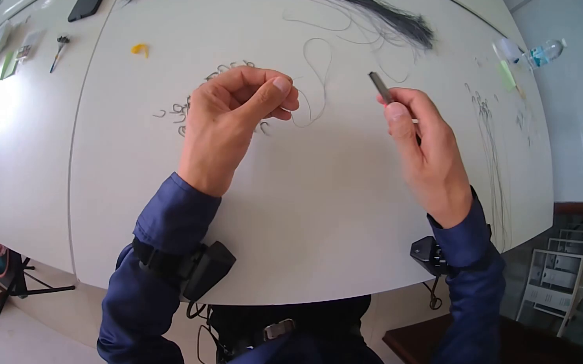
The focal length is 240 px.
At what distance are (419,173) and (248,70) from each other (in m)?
0.175

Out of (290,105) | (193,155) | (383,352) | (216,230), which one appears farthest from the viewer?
(383,352)

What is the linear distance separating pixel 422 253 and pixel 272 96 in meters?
0.238

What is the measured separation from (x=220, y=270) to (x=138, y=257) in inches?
3.18

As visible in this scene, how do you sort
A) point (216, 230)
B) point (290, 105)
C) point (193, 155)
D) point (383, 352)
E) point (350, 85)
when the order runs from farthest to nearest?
point (383, 352) → point (350, 85) → point (216, 230) → point (290, 105) → point (193, 155)

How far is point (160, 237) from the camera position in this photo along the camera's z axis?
17.9 cm

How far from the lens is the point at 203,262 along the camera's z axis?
20.8 cm

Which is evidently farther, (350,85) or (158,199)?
(350,85)

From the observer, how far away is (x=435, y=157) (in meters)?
0.178

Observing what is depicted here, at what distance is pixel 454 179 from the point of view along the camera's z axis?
0.575ft

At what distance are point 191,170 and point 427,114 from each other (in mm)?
206

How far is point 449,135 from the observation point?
7.08 inches

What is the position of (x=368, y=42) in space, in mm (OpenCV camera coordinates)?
(119, -208, 306)

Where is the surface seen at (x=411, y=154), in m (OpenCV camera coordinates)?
(0.102, -0.023, 0.187)

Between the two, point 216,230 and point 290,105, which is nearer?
point 290,105

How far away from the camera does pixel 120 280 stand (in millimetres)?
177

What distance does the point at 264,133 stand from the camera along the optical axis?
0.273 m

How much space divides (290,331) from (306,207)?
24.4cm

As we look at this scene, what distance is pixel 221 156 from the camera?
7.15 inches

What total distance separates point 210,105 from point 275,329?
1.252ft

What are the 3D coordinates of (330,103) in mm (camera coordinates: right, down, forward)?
(49, -98, 288)

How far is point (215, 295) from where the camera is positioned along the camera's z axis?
26.3 cm
